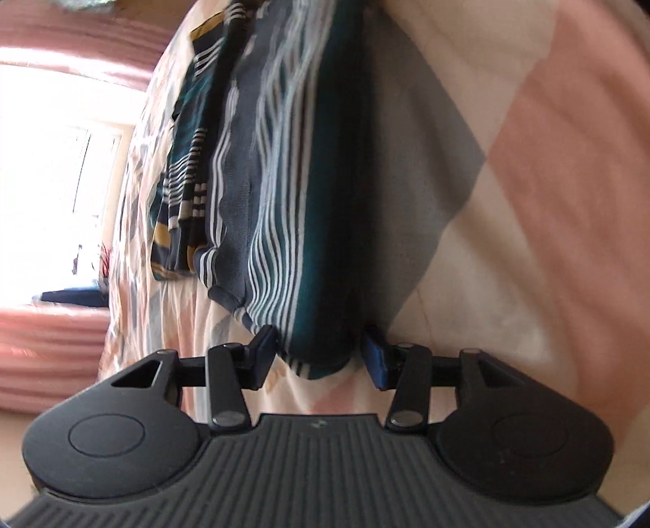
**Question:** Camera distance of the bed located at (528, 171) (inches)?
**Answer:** About 3.3 inches.

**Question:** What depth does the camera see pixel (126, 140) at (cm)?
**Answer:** About 204.0 centimetres.

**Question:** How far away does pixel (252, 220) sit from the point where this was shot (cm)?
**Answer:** About 19.8 centimetres.

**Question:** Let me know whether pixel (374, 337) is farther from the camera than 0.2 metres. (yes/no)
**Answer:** No.

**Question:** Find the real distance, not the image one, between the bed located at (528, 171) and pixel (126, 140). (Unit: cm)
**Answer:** About 277.1 centimetres.

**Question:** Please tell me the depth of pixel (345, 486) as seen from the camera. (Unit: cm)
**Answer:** About 4.2 centimetres.

